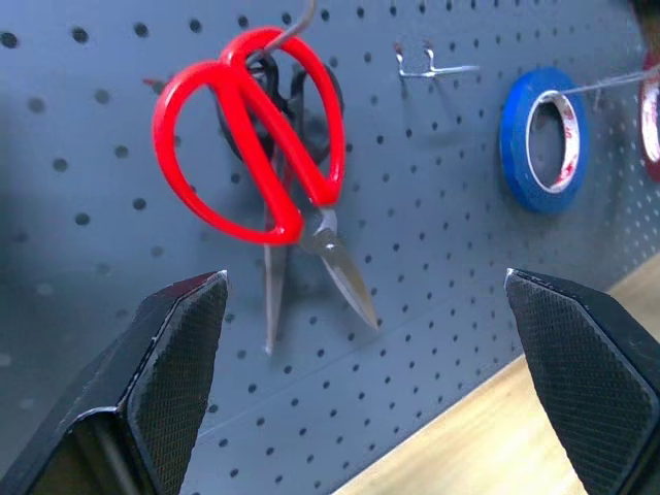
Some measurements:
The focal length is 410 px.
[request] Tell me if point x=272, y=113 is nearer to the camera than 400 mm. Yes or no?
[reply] Yes.
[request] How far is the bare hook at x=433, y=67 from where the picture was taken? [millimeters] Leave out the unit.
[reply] 273
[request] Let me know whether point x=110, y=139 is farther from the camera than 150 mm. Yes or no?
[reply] Yes.
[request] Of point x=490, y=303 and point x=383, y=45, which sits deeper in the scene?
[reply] point x=490, y=303
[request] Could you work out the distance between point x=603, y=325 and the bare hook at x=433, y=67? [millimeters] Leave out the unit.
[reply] 246
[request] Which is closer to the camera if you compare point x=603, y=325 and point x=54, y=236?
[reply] point x=603, y=325
